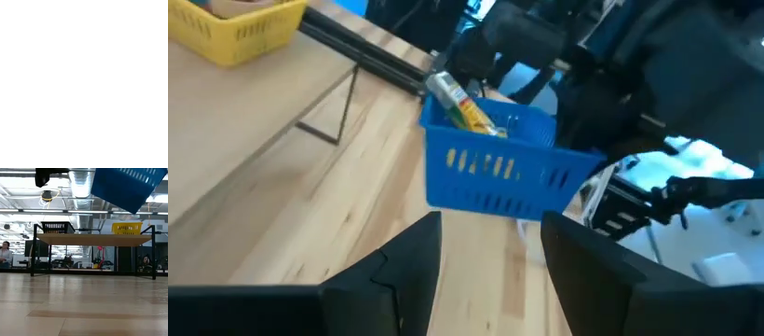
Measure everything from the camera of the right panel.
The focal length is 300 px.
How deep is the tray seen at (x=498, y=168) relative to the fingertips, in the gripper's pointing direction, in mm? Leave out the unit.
77

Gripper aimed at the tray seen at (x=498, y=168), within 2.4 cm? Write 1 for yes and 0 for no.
1

